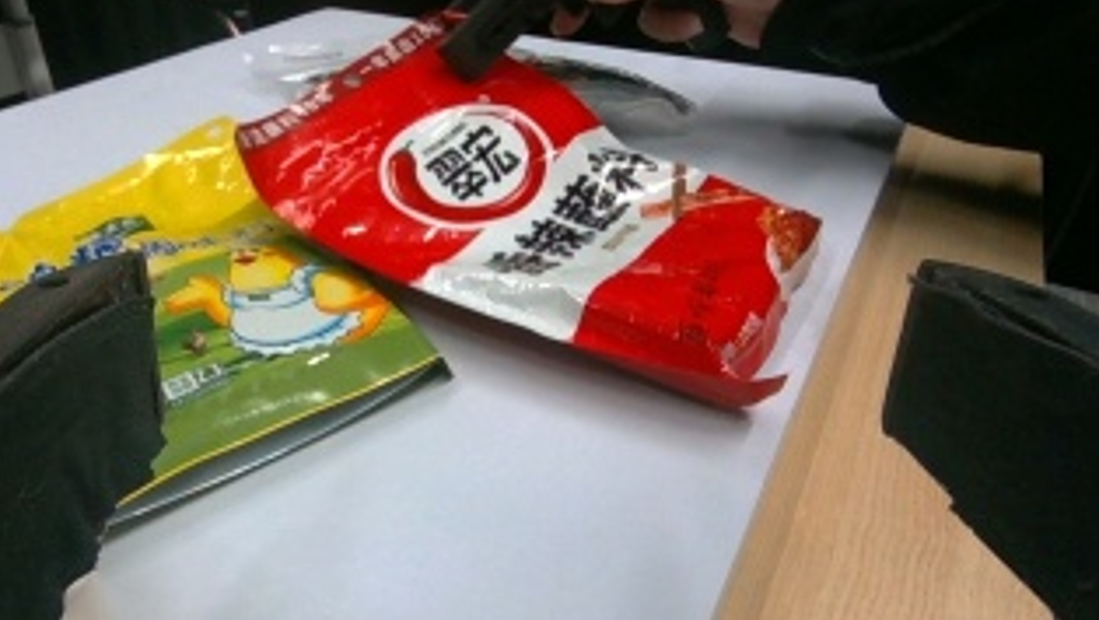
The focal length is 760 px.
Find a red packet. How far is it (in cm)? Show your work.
Location: (463, 183)
Opposite edges: (311, 91), (772, 341)
Size in pixels = √((772 - 311)² + (341 - 91)²) = 524 px
Physical size ≈ 20.4 cm
Depth = focal length × physical size / size in pixels = 760 × 20.4 / 524 = 29.6 cm
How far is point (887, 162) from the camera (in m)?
0.404
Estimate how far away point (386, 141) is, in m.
0.314
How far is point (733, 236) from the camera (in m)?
0.278
